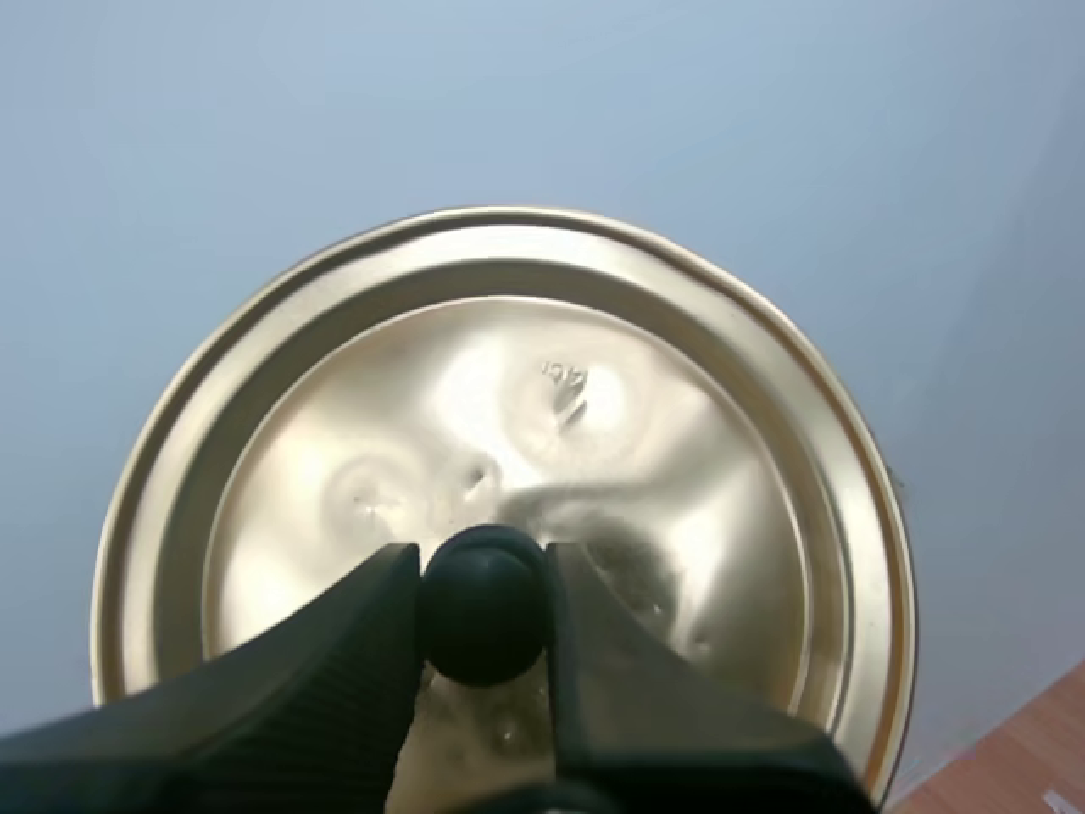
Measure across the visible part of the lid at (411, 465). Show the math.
Real size ≈ 16.7 cm
Edge pixels: (142, 432), (903, 527)
Size in pixels = √((903 - 142)² + (527 - 432)²) = 767 px
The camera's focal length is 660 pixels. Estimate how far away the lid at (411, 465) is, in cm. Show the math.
Depth = focal length × real size / size in pixels = 660 × 16.7 / 767 = 14.4 cm
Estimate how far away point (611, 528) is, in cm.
15.2
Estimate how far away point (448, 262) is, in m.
0.15
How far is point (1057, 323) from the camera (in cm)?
45.9
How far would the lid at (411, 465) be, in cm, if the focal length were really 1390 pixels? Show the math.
Depth = focal length × real size / size in pixels = 1390 × 16.7 / 767 = 30.3 cm
